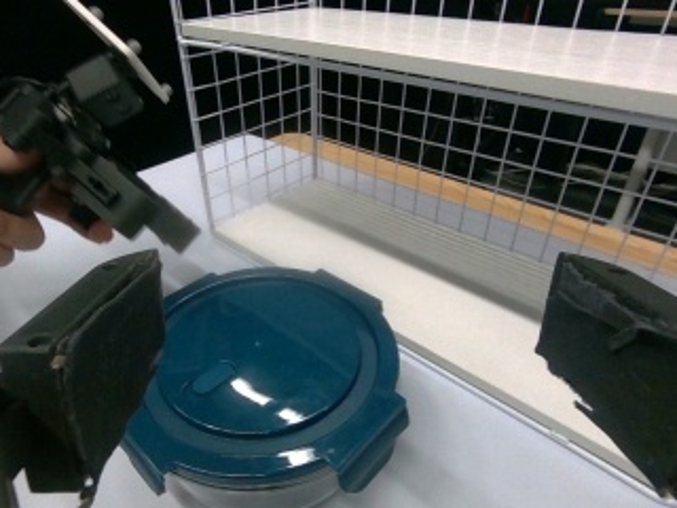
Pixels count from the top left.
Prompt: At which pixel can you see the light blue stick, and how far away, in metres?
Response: Can't see any light blue stick

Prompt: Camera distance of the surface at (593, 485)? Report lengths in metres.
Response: 0.26

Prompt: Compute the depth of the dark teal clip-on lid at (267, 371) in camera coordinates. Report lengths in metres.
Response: 0.23

